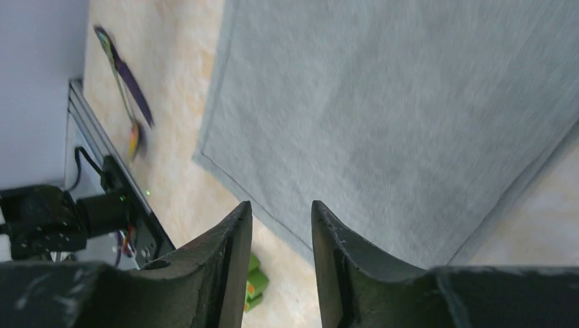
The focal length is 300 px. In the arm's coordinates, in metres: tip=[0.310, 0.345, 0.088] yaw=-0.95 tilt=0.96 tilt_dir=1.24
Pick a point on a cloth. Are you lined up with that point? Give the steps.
Cloth: pixel (392, 111)
Spot straight below the gripper: (352, 184)
Gap right in the image ≈ 0.027 m
Gap up in the image ≈ 0.050 m
Image right, in the arm's axes = (cos(yaw), sin(yaw)) = (cos(-0.95), sin(-0.95)) = (0.582, -0.813)
Image up, in the arm's axes = (-sin(yaw), cos(yaw)) = (0.813, 0.582)
Move = gap right × image right + gap up × image up = 0.027 × (0.582, -0.813) + 0.050 × (0.813, 0.582) = (0.056, 0.007) m
New position = tip + move = (0.310, 0.345) + (0.056, 0.007) = (0.366, 0.352) m
Distance to move = √(0.056² + 0.007²) = 0.056 m
Lined up (within 0.02 m)? 0.056 ≥ 0.02, so no
